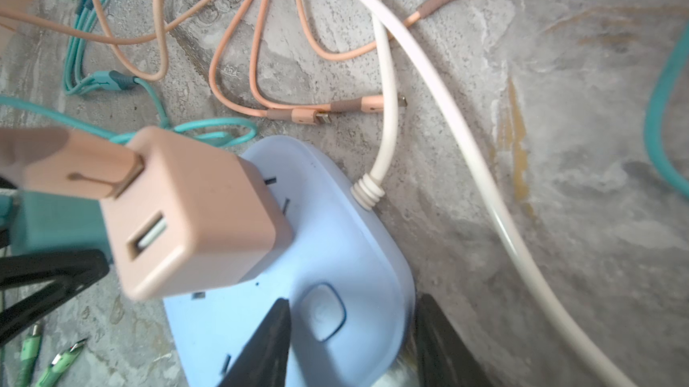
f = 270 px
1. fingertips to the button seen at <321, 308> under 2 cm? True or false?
true
